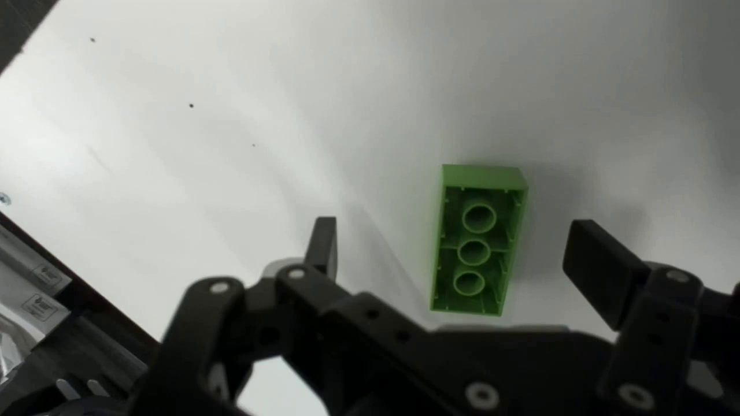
Input: Find the distance between the point at [32, 218] and the camera.
Output: The estimated depth of the point at [32, 218] from the camera is 22.5cm.
Input: please estimate depth for the point at [376, 96]
Output: The depth at the point at [376, 96] is 17.7cm.
Input: What is the distance between the camera and the green rectangular plastic brick at [477, 245]?
Output: The depth at the green rectangular plastic brick at [477, 245] is 18.0cm.
Input: i need the depth for the point at [631, 114]
Output: The point at [631, 114] is at a depth of 16.8cm.
Input: From the green rectangular plastic brick at [477, 245], how far is the point at [376, 96]?
Output: From the green rectangular plastic brick at [477, 245] to the point at [376, 96] it is 7.6cm.
Input: Where along the depth axis is the point at [256, 234], counting from the camera?
Output: From the viewpoint of this photo, the point at [256, 234] is 21.3cm away.
